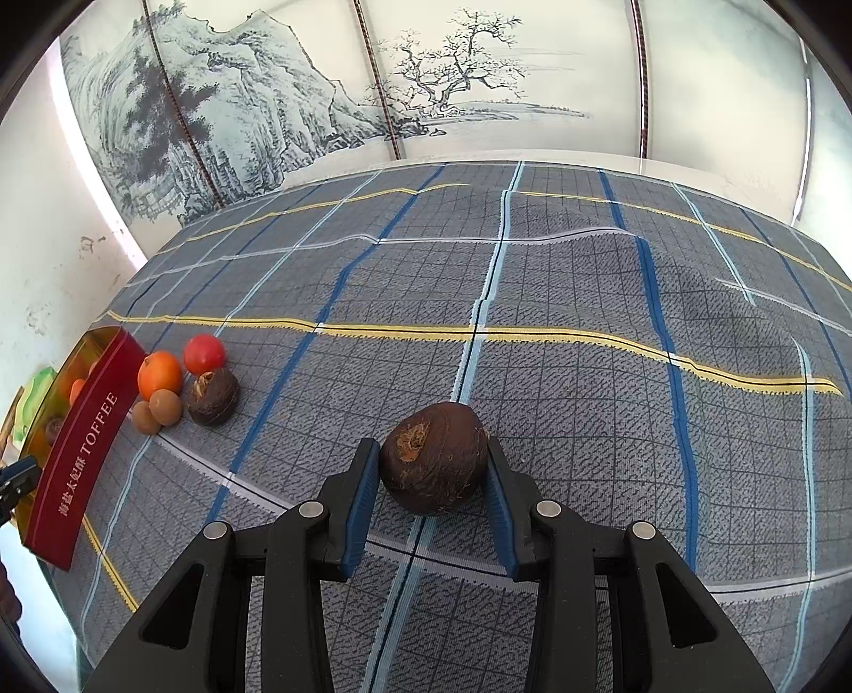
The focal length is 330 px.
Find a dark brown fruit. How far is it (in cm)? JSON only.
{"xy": [433, 465], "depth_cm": 9.8}
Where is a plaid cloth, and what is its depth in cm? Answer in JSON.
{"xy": [586, 405], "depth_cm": 13.1}
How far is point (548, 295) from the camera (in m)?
0.183
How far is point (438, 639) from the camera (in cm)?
8.3
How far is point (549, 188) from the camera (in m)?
0.292
